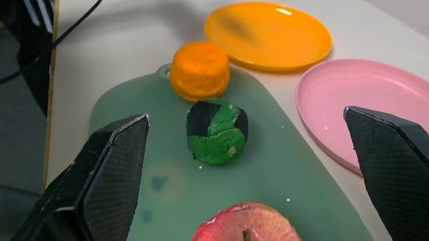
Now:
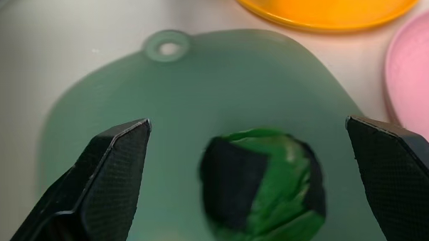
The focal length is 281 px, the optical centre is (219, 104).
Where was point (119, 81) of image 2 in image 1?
[142, 87]
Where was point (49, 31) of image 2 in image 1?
[99, 59]
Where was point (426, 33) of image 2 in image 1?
[329, 74]
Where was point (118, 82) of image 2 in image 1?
[141, 87]
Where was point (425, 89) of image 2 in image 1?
[324, 102]
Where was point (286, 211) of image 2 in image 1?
[226, 127]
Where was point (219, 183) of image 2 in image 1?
[195, 117]
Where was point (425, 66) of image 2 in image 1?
[325, 91]
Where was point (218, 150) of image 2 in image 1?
[196, 104]
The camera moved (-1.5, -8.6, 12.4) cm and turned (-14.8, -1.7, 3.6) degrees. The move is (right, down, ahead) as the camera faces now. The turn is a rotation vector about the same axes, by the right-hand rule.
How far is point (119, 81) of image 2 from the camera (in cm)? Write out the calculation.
Same point in image 1: (142, 87)
Lens distortion: small
With the camera's turn undone = (142, 87) rotated by (14.8, 1.7, -3.6) degrees = (144, 17)
Parallax in y = 17 − 81 = -64 px
Pixels from centre = 17 − 104 = -87 px
Depth = (focal length × move down − pixels from centre × move ahead) / parallax = (281 × (-8.6) − (-87) × 12.4) / (-64) = (-2416.6 − (-1078.8)) / (-64) = -1337.8 / (-64) = 20.9 cm
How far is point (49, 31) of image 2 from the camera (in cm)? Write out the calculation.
Same point in image 1: (99, 59)
Lens distortion: small
With the camera's turn undone = (99, 59) rotated by (14.8, 1.7, -3.6) degrees = (95, -11)
Parallax in x = 95 − 49 = 46 px
Pixels from centre = 95 − 219 = -124 px
Depth = (focal length × move right − pixels from centre × move ahead) / parallax = (281 × (-1.5) − (-124) × 12.4) / 46 = (-421.5 − (-1537.6)) / 46 = 1116.1 / 46 = 24.3 cm
